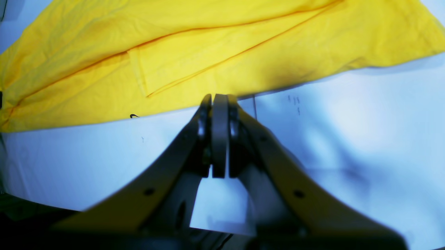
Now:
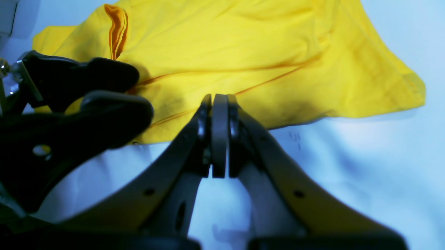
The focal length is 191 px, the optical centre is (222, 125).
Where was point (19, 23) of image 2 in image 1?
out of view
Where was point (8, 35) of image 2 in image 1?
out of view
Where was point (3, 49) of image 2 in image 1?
out of view
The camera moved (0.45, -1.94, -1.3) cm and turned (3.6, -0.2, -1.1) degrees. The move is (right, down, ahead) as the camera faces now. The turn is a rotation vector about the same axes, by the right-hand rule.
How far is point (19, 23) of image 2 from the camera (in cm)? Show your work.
Same point in image 1: out of view, so can't triangulate
Estimated depth ≈ 39.5 cm
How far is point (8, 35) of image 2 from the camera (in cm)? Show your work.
Same point in image 1: out of view, so can't triangulate
Estimated depth ≈ 41.5 cm
